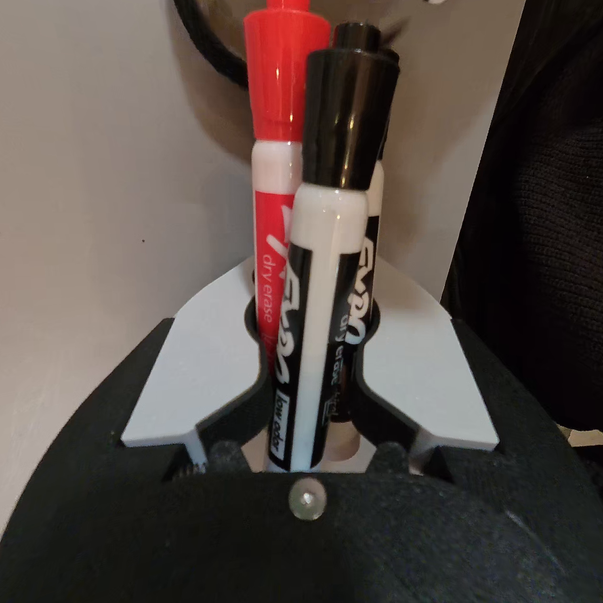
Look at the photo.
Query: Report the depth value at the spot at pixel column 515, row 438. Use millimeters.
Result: Close to 63 mm.
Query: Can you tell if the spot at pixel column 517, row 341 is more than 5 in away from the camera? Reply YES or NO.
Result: YES
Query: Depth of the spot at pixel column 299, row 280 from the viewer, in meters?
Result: Looks like 0.073 m.
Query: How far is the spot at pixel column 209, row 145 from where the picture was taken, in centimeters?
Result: Depth: 12.3 cm.
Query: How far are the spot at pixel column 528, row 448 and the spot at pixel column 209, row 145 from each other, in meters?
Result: That's roughly 0.135 m.
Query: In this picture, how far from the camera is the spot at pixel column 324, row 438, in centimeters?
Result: That's 9.3 cm.
